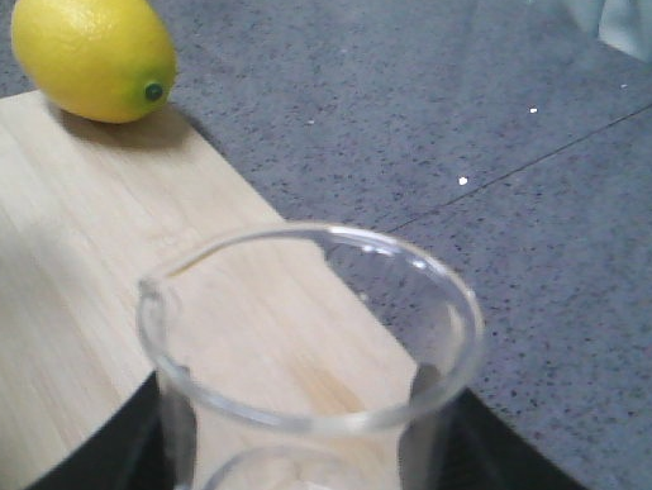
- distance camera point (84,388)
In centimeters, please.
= 20.2
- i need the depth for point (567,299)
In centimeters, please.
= 28.4
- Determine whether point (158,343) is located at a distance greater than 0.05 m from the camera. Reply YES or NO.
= YES
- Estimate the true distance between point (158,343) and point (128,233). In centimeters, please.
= 16.6
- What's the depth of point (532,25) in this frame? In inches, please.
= 19.5
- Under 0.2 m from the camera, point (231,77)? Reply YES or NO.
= NO
